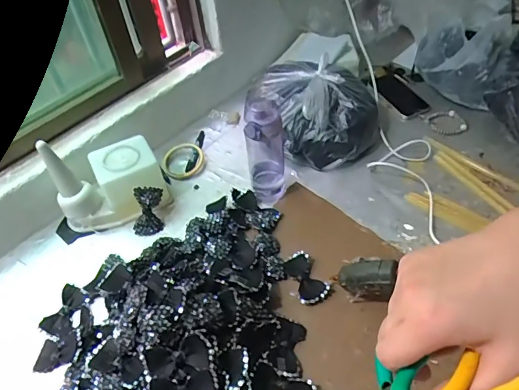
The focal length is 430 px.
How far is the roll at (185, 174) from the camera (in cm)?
95.1
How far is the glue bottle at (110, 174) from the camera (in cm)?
82.1
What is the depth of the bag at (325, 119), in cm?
94.2
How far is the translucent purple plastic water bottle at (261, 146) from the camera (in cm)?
81.6
